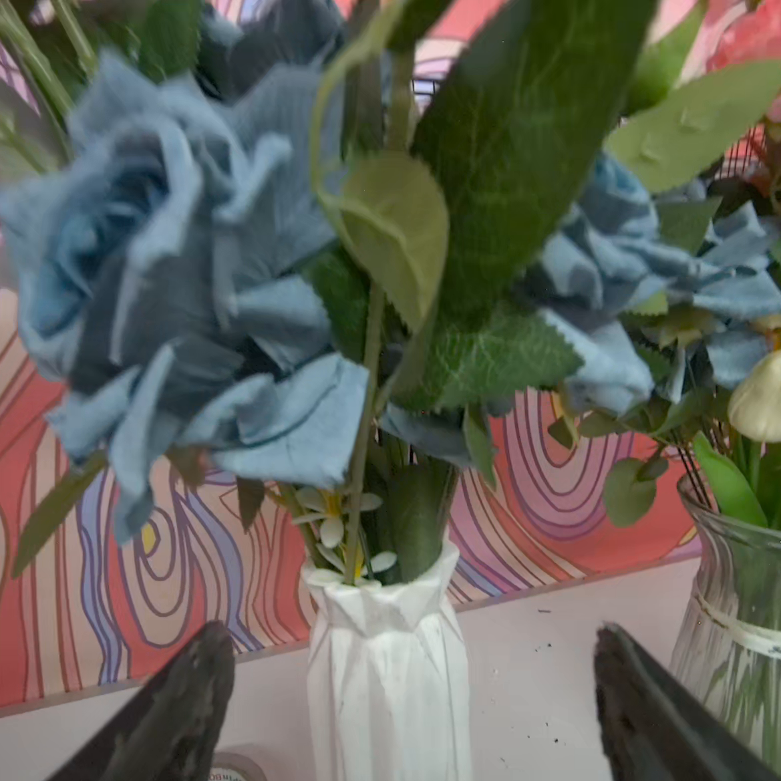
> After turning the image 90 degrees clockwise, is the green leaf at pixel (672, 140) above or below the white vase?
below
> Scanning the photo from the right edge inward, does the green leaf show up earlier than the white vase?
yes
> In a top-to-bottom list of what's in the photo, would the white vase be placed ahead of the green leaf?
no
